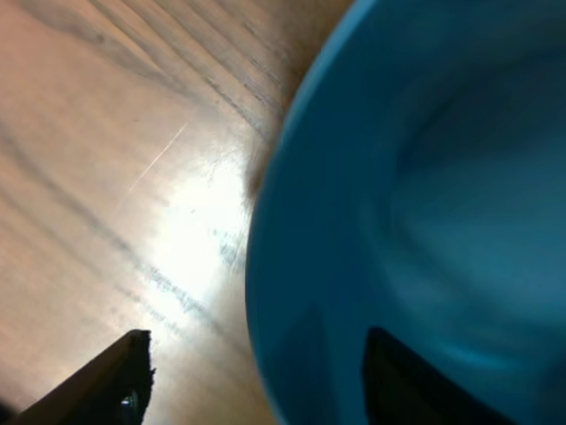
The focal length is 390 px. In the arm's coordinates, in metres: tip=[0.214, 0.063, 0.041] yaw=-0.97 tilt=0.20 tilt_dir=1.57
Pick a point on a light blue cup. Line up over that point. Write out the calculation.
Light blue cup: pixel (438, 229)
Going straight down, the gripper lands at: (268, 255)
Offset right in the picture ≈ 0.058 m
Offset up in the picture ≈ 0.015 m
Picture right, in the arm's axes = (cos(yaw), sin(yaw)) = (cos(-0.97), sin(-0.97)) = (0.565, -0.825)
Picture up, in the arm's axes = (-sin(yaw), cos(yaw)) = (0.825, 0.565)
Move = offset right × picture right + offset up × picture up = 0.058 × (0.565, -0.825) + 0.015 × (0.825, 0.565) = (0.045, -0.039) m
New position = tip + move = (0.214, 0.063) + (0.045, -0.039) = (0.259, 0.024) m
Length of the move = √(0.045² + (-0.039)²) = 0.060 m
Lined up before moving (within 0.02 m)? 0.060 ≥ 0.02, so no
